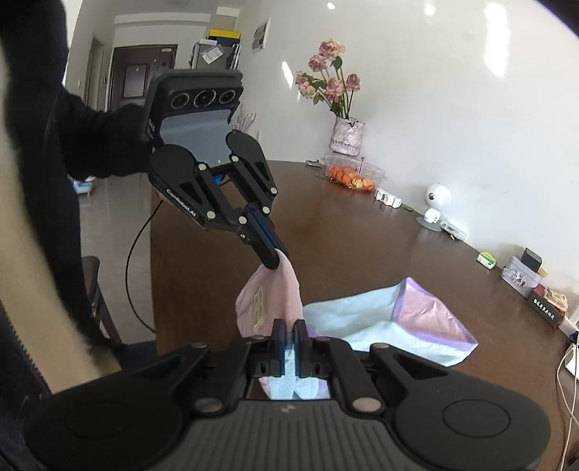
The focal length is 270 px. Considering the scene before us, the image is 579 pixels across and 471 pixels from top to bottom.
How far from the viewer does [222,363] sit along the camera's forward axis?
0.08 metres

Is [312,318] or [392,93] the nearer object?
[312,318]

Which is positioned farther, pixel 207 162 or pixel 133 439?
pixel 207 162

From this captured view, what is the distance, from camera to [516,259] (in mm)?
472

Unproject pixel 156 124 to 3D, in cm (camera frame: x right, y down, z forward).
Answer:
(-12.3, -12.8, 20.6)

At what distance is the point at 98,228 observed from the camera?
6.021 feet

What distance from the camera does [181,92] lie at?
0.18 metres

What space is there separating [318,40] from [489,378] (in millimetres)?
1681

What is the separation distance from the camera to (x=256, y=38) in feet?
6.35

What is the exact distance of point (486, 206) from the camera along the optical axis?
1.951 feet

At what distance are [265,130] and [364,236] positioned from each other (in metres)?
1.73

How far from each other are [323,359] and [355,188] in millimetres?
859

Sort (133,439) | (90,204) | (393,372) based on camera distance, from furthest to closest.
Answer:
(90,204), (393,372), (133,439)

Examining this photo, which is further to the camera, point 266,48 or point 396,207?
point 266,48

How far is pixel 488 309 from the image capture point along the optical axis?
38.4 centimetres

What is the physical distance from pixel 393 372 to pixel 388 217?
680 millimetres

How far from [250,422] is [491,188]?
31.85 inches

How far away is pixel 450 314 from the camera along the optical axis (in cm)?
34.7

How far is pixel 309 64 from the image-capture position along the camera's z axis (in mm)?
864

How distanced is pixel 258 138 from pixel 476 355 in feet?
7.21

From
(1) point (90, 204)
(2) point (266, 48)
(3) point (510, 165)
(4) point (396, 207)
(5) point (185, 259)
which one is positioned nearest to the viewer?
(5) point (185, 259)

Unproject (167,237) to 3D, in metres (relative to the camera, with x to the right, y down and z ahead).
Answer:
(-0.202, -0.042, 0.420)

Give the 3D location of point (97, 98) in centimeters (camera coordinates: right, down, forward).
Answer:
(-327.2, -282.3, 309.5)
